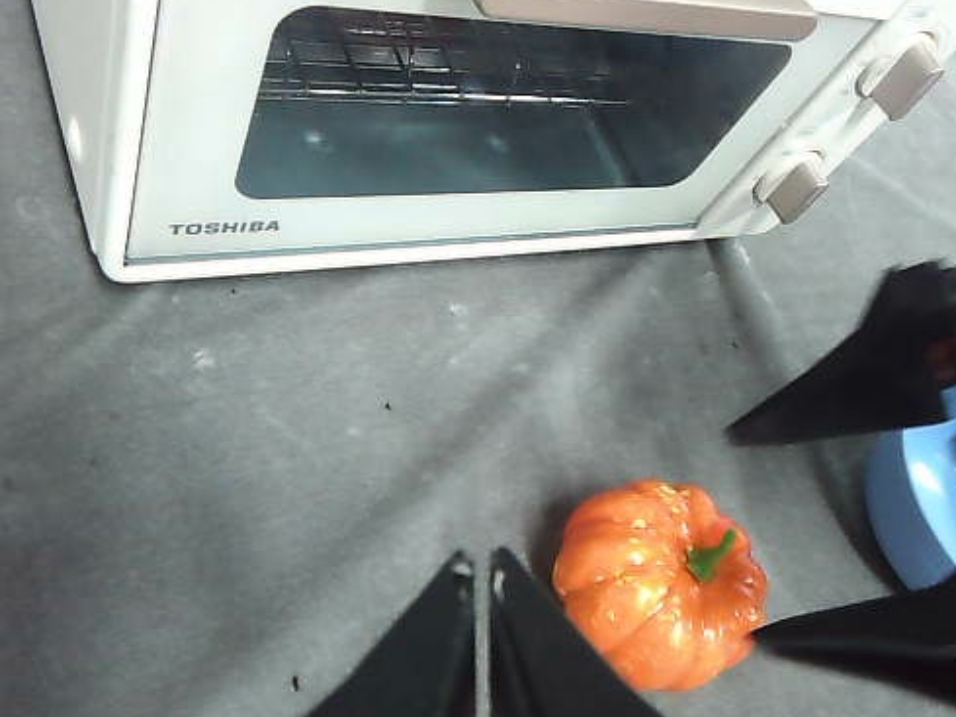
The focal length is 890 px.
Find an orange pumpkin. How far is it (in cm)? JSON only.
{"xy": [657, 577], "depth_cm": 32.6}
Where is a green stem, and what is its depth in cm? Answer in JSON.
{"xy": [700, 559], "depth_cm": 34.3}
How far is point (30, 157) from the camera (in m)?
0.376
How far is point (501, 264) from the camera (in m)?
0.455
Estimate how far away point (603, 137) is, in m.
0.502
